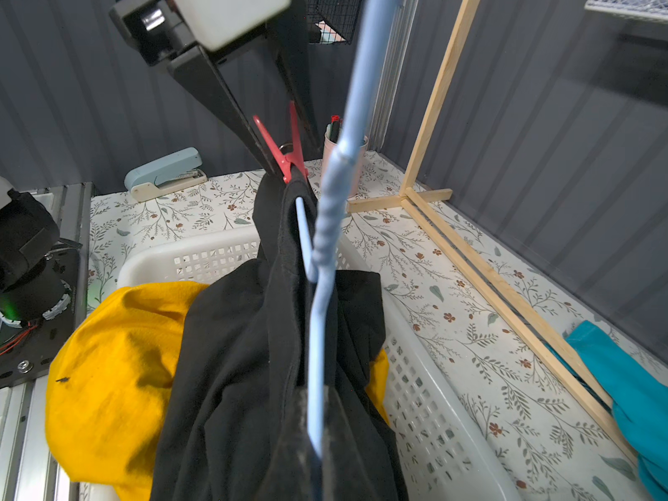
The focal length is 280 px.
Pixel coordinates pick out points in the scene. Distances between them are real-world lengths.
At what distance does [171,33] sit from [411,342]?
28.1 cm

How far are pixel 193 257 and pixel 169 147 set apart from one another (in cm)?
38.5

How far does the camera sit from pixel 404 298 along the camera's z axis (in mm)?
453

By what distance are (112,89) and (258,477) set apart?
626mm

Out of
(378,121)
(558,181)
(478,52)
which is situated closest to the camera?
(558,181)

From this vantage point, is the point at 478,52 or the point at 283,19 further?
the point at 478,52

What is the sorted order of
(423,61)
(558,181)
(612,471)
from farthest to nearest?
1. (423,61)
2. (558,181)
3. (612,471)

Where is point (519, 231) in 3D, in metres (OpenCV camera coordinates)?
(0.379, -0.037, 0.599)

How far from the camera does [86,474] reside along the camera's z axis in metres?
0.166

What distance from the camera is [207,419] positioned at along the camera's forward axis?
0.186 metres

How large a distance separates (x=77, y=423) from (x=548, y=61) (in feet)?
2.408

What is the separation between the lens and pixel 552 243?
1.812ft

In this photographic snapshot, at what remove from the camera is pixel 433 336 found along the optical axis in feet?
1.358

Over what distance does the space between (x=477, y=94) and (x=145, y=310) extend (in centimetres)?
68.4

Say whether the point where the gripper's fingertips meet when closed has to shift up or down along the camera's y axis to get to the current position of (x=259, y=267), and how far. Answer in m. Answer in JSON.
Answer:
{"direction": "up", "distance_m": 0.032}

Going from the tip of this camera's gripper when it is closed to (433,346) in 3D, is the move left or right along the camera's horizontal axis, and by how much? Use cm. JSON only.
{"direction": "right", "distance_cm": 14.2}

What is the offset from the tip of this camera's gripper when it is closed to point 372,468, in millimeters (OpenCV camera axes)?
(26, 69, 70)

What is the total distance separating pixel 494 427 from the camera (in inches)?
13.37

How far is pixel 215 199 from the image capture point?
56.7 cm

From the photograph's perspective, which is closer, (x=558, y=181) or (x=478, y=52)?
(x=558, y=181)

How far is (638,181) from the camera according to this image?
0.437 meters

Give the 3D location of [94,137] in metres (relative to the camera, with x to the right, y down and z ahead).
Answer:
(-0.464, -0.203, 0.512)

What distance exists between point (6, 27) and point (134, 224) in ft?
1.016

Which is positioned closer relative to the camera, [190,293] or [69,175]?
[190,293]

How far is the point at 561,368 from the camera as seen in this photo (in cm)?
38.6

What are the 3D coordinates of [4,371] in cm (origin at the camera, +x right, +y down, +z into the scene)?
(-35.8, 12.3, 28.6)

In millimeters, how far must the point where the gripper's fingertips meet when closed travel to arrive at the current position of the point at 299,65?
162
